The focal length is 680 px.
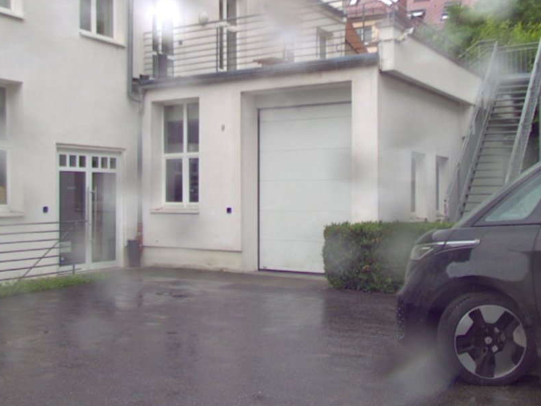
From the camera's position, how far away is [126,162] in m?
14.9

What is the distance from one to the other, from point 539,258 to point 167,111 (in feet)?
37.0

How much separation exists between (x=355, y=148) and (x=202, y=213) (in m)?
3.68

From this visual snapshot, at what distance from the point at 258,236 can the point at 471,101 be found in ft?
21.3

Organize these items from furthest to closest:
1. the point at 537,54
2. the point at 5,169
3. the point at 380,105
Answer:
the point at 537,54 → the point at 5,169 → the point at 380,105

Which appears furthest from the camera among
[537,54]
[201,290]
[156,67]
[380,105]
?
[537,54]

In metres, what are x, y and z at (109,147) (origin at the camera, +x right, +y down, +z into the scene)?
(-3.49, -1.16, 14.40)

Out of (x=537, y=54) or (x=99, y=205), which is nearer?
(x=99, y=205)

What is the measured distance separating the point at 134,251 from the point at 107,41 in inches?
176

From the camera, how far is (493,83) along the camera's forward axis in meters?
18.5

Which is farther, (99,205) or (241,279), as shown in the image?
(99,205)

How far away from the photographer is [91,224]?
1414 cm

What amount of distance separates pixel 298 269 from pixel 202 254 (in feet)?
6.78

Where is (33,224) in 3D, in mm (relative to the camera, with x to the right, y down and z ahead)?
(-4493, 382, 12584)

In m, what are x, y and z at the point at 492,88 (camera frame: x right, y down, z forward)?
(5.88, -2.99, 18.40)

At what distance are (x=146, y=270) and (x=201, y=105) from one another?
3676 mm

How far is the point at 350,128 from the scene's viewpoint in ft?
43.9

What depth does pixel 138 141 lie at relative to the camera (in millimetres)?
15150

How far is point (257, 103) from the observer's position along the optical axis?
46.9 feet

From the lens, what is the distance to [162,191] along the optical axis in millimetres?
15267

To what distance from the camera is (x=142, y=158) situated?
15.0 m

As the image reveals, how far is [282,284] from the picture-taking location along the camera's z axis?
37.8 ft

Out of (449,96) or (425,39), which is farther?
(449,96)
